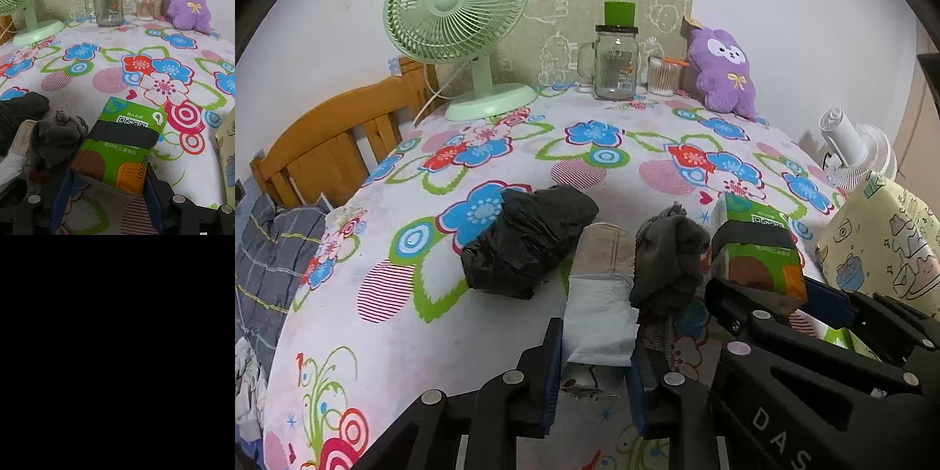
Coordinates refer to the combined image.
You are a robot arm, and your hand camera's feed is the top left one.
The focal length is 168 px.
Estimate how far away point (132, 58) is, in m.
0.27
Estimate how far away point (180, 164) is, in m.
0.14
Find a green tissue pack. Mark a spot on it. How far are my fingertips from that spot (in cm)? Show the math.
Where the fingertips would meet: at (107, 171), depth ≈ 12.9 cm
Green tissue pack: at (121, 147), depth ≈ 10.8 cm
Ahead = object depth − fingertip depth = 10.8 − 12.9 = -2.1 cm
Right of the fingertips ≈ 0.9 cm
Down from the fingertips ≈ -2.2 cm
Distance = √(ahead² + right² + down²) = √((-2.1)² + 0.9² + (-2.2)²) = 3.2 cm
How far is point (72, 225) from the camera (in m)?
0.12
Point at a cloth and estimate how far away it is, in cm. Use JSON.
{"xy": [175, 69], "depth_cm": 24.0}
